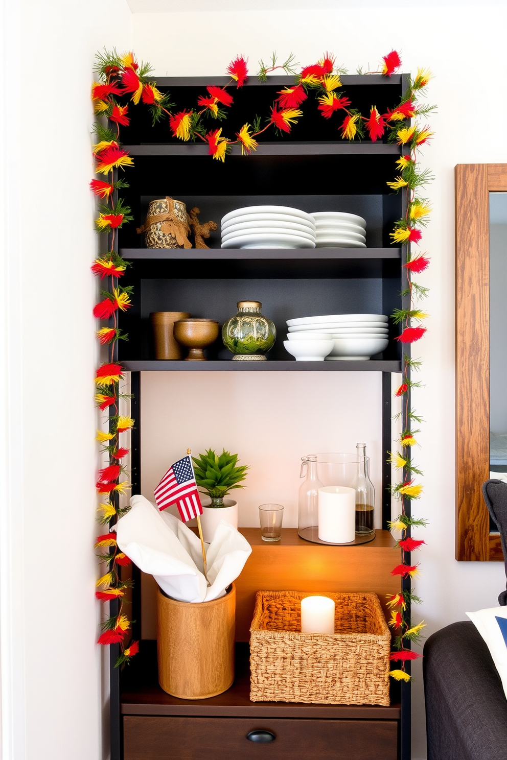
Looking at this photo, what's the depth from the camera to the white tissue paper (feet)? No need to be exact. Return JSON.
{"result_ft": 5}
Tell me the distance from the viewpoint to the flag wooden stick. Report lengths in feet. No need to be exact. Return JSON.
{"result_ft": 6}
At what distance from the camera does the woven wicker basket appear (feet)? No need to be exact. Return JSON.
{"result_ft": 5}
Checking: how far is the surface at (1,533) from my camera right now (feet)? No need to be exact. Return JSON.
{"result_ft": 4}
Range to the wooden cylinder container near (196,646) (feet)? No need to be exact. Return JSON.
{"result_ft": 5}
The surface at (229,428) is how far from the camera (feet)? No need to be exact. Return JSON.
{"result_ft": 7}
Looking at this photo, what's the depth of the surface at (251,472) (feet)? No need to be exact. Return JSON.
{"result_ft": 7}
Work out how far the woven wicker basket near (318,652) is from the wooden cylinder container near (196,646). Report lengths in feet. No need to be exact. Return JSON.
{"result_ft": 1}
